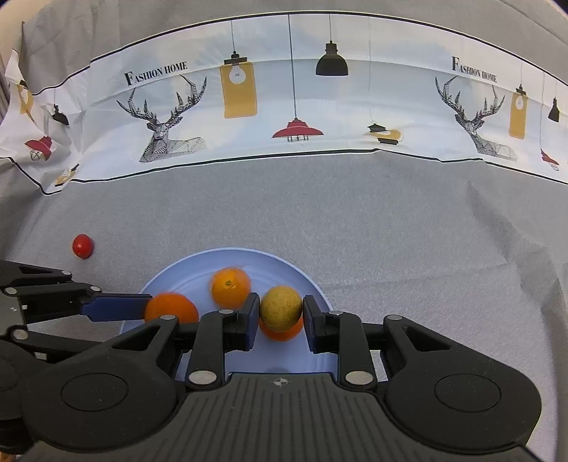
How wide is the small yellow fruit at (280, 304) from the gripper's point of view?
~2.4cm
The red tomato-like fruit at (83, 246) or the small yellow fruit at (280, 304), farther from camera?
the red tomato-like fruit
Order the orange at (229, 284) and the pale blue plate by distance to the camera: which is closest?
the orange
